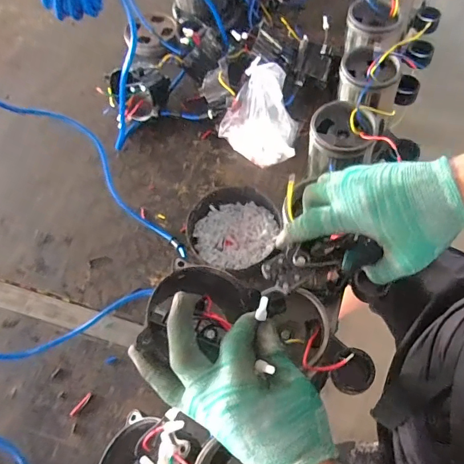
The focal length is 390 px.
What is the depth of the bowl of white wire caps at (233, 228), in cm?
63.1
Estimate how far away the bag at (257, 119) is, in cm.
69.7
